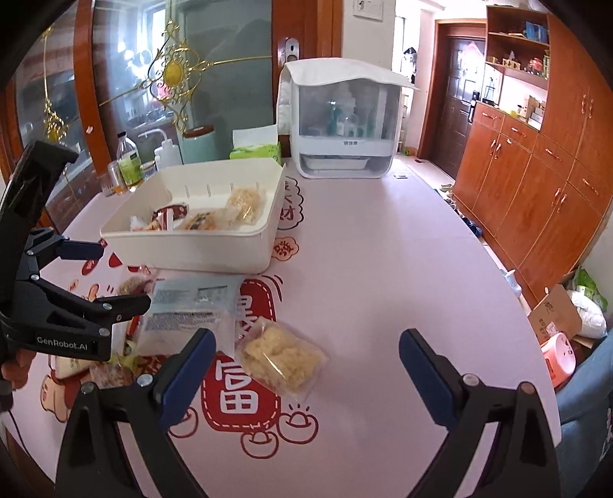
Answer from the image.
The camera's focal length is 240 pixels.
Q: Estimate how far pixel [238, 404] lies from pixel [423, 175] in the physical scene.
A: ~279.0 centimeters
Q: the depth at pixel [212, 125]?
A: ~52.9 centimeters
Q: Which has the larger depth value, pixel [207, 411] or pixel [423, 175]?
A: Pixel [423, 175]
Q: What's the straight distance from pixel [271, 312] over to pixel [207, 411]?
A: ~15.2 centimeters
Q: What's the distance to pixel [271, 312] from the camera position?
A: ~30.0 centimeters
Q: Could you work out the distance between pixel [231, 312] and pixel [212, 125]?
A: ~54.1 centimeters
